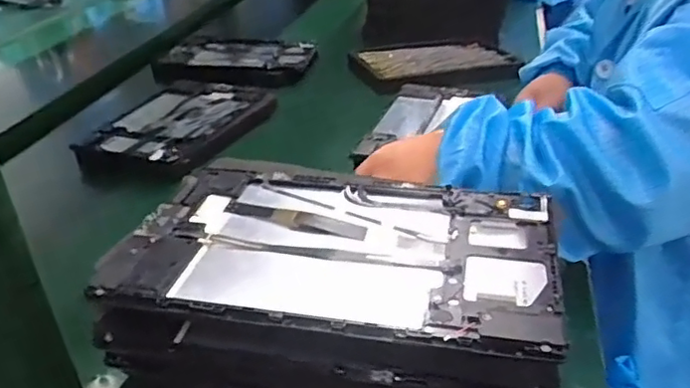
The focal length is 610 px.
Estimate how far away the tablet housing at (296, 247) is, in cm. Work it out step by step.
Edges: (96, 268), (565, 331)
Real span ≈ 27.4 cm
Span in pixels = √((565 − 96)² + (331 − 268)²) = 473 px
Distance = focal length × real span / span in pixels = 610 × 27.4 / 473 = 35.3 cm
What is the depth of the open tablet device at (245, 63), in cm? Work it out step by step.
Edges: (156, 59), (312, 66)
Real span ≈ 26.1 cm
Span in pixels = √((312 − 156)² + (66 − 59)²) = 156 px
Distance = focal length × real span / span in pixels = 610 × 26.1 / 156 = 102.1 cm
